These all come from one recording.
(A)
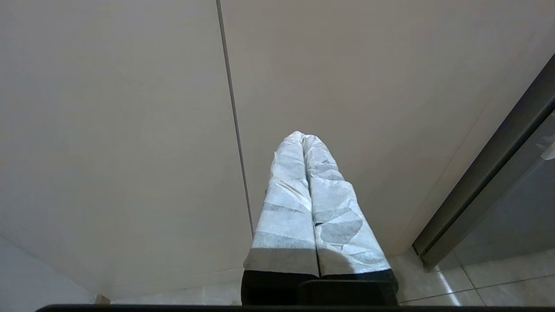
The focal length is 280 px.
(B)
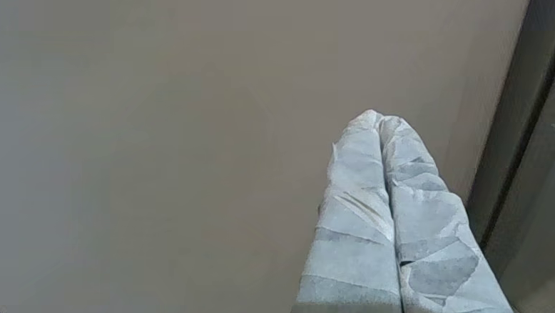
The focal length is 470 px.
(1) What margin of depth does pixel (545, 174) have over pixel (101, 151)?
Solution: 16.5 cm
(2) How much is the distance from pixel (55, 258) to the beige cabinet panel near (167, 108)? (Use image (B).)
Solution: 17.5 cm
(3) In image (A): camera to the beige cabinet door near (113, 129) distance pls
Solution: 49.0 cm
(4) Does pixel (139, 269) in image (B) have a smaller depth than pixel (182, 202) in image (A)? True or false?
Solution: true
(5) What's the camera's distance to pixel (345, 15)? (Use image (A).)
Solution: 39.2 cm
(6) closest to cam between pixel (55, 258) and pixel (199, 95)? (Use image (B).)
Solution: pixel (199, 95)
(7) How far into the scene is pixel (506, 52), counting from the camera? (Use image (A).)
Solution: 45.5 cm
